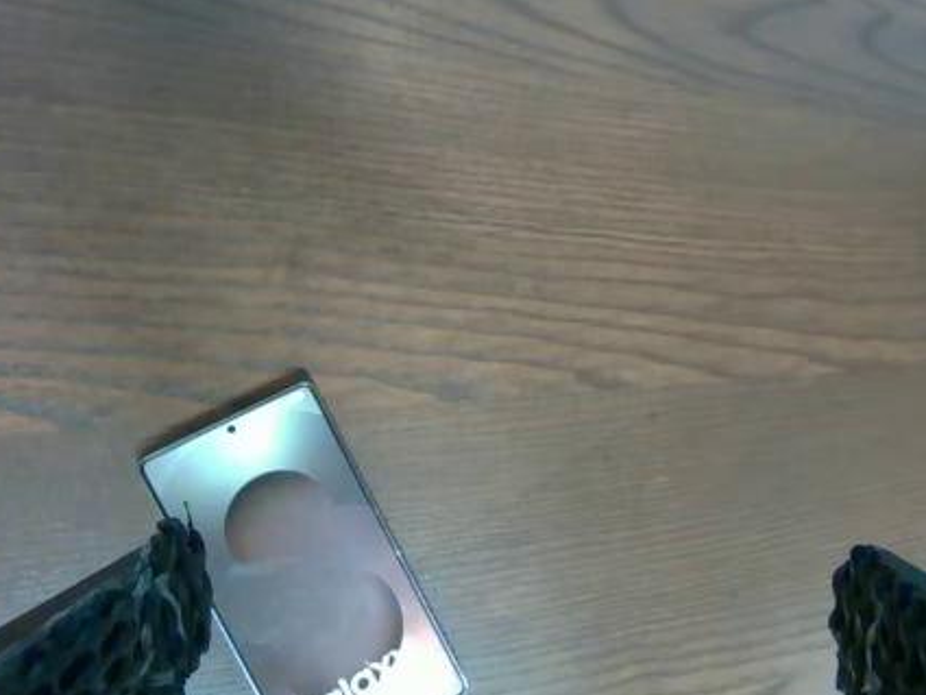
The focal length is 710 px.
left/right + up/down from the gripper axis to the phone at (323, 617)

left 0.092 meters, down 0.174 meters

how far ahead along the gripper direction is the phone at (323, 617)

0.151 meters

